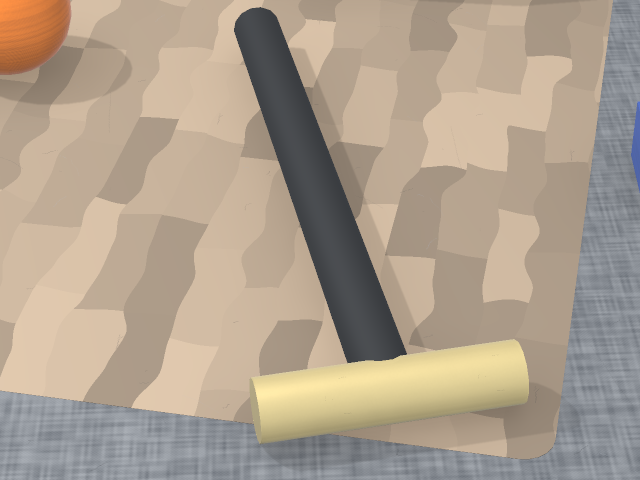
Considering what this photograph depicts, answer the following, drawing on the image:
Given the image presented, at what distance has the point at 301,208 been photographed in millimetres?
792

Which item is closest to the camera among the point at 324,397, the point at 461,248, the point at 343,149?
the point at 324,397

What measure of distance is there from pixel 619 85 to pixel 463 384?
0.28 m

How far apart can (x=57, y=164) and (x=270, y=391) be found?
8.98 inches

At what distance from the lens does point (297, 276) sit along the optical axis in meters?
0.78

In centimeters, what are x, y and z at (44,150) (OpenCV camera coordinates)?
(-13.8, -4.5, 86.6)

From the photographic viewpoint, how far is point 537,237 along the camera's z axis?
80.5 cm

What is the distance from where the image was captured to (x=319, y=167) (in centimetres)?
80.7

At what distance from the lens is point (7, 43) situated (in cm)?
88.8

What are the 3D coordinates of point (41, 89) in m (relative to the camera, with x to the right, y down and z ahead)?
(-0.147, -0.080, 0.912)

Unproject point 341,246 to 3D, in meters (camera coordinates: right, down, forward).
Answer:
(0.009, 0.003, 0.758)

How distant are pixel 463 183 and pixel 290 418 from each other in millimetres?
204

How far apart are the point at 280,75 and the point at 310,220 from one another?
0.12 metres

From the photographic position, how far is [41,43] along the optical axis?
0.90m

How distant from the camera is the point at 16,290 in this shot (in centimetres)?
77.6

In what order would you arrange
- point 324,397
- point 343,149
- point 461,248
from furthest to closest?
point 343,149
point 461,248
point 324,397

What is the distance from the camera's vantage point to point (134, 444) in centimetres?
69.6

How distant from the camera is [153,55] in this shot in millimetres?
939

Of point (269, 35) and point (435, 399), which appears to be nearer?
point (435, 399)

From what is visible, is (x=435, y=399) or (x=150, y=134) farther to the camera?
(x=150, y=134)

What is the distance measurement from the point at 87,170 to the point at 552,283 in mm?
238

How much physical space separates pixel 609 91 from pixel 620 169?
72 millimetres
